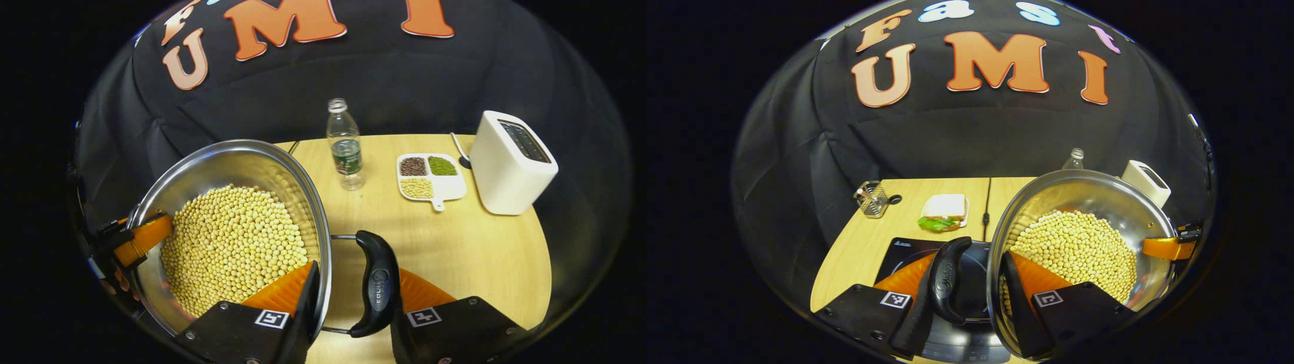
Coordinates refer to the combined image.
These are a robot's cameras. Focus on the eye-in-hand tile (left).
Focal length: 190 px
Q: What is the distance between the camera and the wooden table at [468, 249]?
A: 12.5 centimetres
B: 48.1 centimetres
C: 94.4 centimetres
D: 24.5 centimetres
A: D
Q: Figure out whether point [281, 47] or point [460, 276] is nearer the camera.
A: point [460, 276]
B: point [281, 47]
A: A
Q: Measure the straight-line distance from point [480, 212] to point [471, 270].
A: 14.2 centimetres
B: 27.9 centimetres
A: A
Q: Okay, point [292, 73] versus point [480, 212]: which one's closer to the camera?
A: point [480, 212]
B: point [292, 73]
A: A
